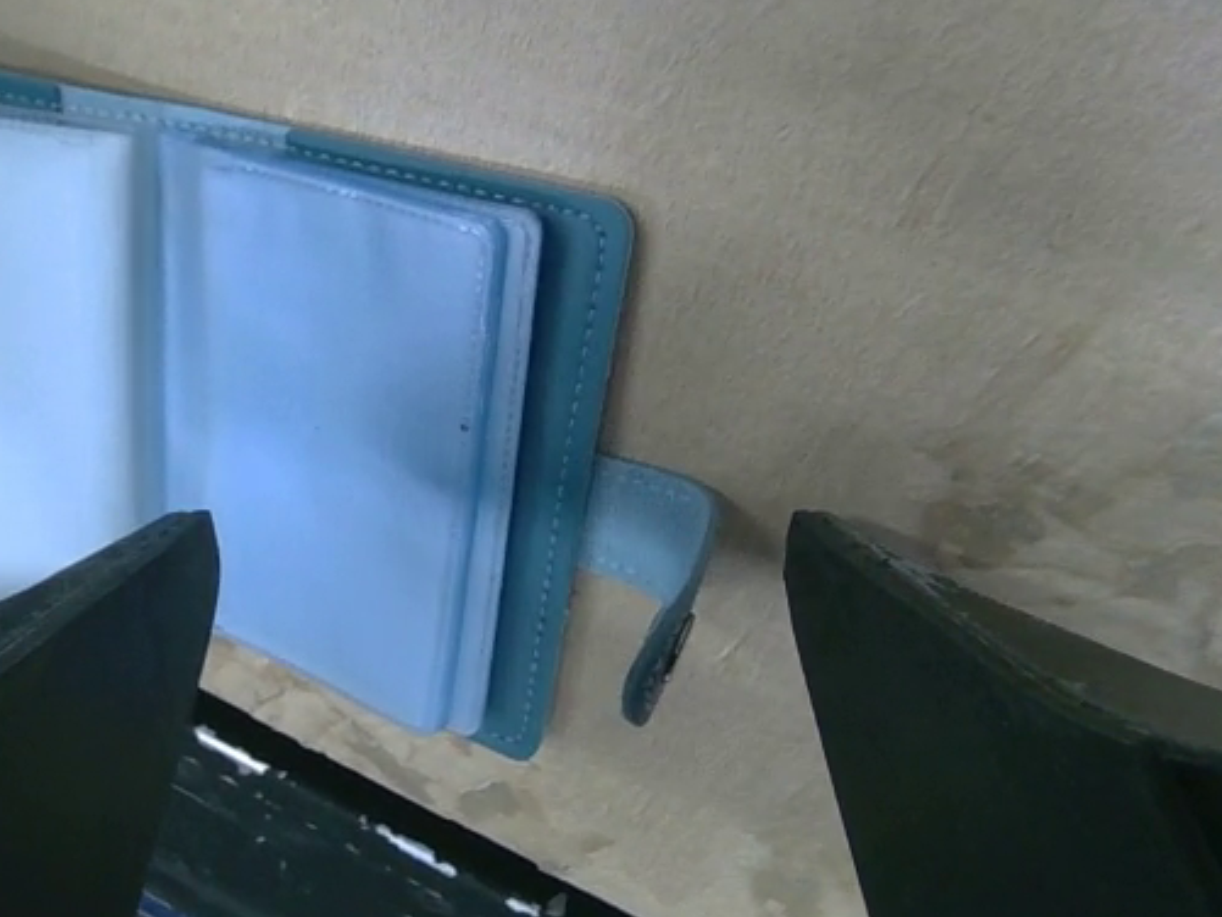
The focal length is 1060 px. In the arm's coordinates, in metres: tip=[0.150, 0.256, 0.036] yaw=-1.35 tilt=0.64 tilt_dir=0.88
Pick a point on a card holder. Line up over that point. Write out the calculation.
Card holder: pixel (371, 286)
Going straight down, the gripper lands at: (552, 491)
Offset right in the picture: about -0.028 m
Offset up in the picture: about 0.032 m
Picture right, in the arm's axes = (cos(yaw), sin(yaw)) = (cos(-1.35), sin(-1.35)) = (0.219, -0.976)
Picture up, in the arm's axes = (-sin(yaw), cos(yaw)) = (0.976, 0.219)
Move = offset right * picture right + offset up * picture up = -0.028 * (0.219, -0.976) + 0.032 * (0.976, 0.219) = (0.025, 0.034) m
Goal = tip + move = (0.150, 0.256) + (0.025, 0.034) = (0.175, 0.290) m
Length of the move = sqrt(0.025^2 + 0.034^2) = 0.042 m
Lined up before moving (within 0.02 m)? 0.042 >= 0.02, so no
